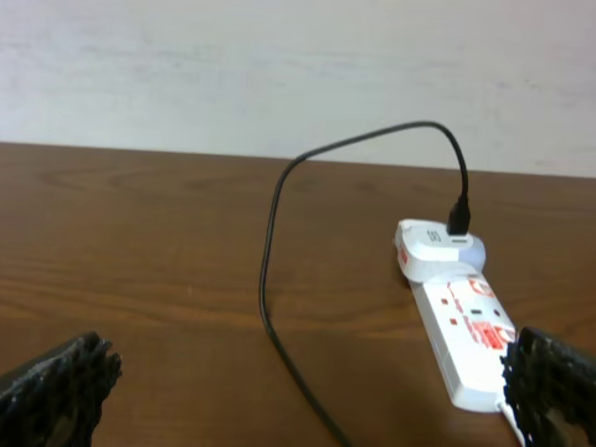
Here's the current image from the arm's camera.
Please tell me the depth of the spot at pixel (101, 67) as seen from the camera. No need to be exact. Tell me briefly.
546 mm.
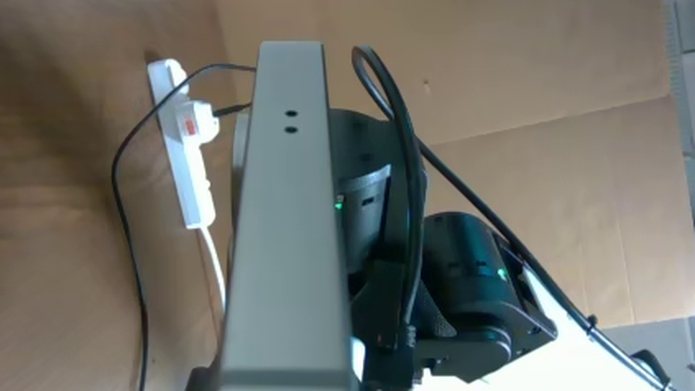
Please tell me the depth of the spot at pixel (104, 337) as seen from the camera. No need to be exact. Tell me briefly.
417 mm.
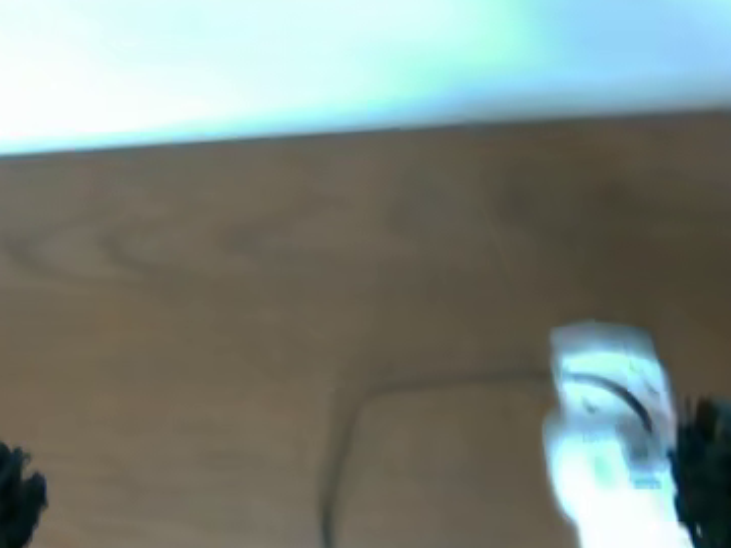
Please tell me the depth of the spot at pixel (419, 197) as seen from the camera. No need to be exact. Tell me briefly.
525 mm.
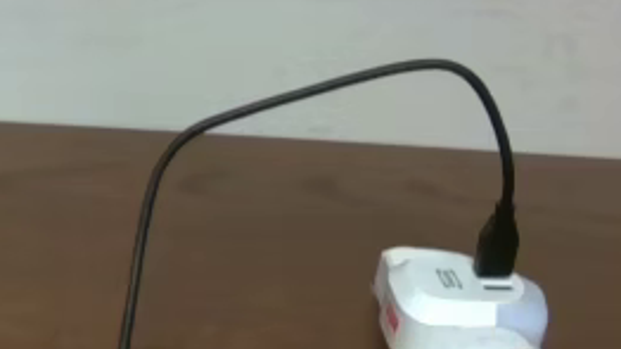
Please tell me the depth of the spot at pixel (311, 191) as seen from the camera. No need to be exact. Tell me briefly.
540 mm.
